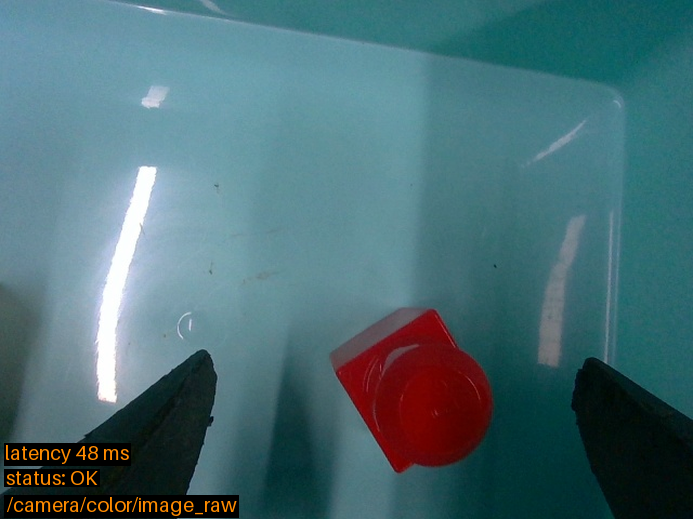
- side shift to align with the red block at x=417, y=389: Right by 5 mm.
